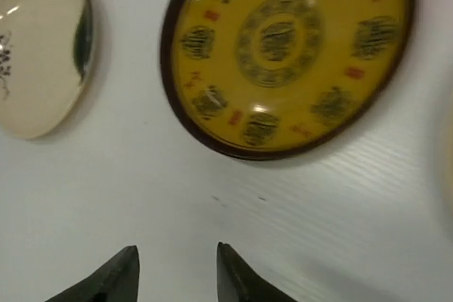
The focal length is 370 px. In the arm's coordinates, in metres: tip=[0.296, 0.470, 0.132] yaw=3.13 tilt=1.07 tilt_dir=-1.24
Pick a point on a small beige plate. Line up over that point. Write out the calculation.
Small beige plate: at (37, 48)
Where the gripper would land: (262, 249)
Gap right in the image ≈ -0.199 m
Gap up in the image ≈ 0.180 m
Image right, in the arm's axes = (cos(yaw), sin(yaw)) = (cos(3.13), sin(3.13)) = (-1.000, 0.012)
Image up, in the arm's axes = (-sin(yaw), cos(yaw)) = (-0.012, -1.000)
Move = gap right * image right + gap up * image up = -0.199 * (-1.000, 0.012) + 0.180 * (-0.012, -1.000) = (0.197, -0.182) m
Target = tip + move = (0.296, 0.470) + (0.197, -0.182) = (0.493, 0.288) m
Length of the move = sqrt(0.197^2 + (-0.182)^2) = 0.268 m
Lined up before the move (within 0.02 m)? 0.268 >= 0.02, so no
